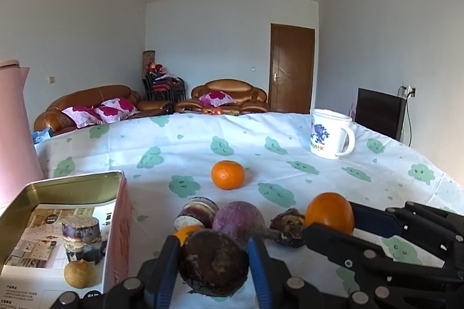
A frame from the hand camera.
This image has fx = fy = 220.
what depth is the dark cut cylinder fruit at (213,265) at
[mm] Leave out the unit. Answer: 104
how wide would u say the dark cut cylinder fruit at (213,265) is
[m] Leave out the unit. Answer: 0.04
